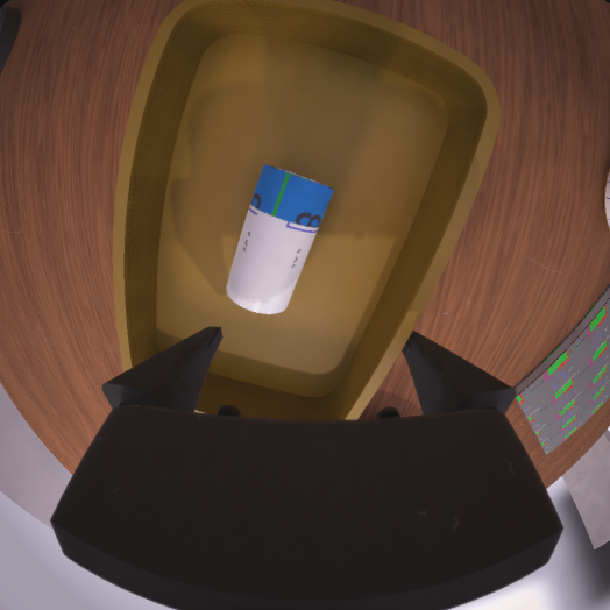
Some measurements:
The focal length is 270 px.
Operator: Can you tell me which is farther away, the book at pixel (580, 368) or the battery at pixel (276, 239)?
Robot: The book.
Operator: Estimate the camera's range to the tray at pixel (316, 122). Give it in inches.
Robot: 3.4 in.
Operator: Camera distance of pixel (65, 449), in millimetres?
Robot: 244 mm.
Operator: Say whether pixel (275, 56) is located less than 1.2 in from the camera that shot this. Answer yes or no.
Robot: No.
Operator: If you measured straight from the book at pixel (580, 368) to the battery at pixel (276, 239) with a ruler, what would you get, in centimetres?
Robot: 26.7 cm.
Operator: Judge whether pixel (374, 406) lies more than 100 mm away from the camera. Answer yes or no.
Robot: Yes.
